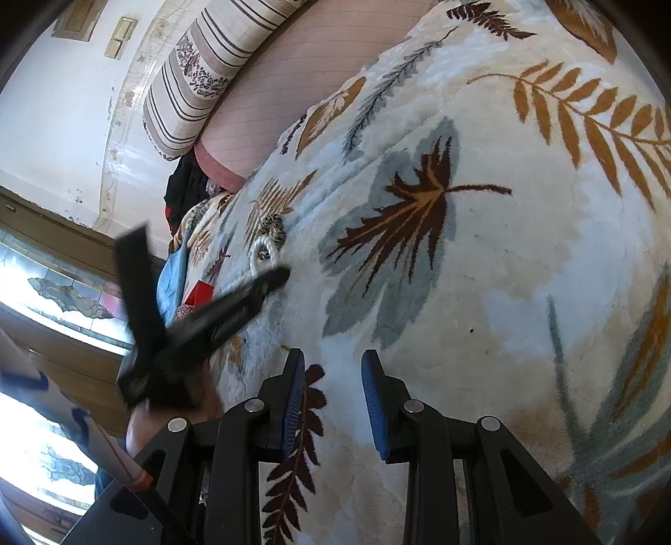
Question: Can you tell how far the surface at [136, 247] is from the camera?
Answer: Roughly 0.127 metres.

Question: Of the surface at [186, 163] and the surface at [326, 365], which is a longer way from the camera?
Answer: My answer is the surface at [186, 163].

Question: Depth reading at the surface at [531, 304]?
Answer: 0.080 metres.

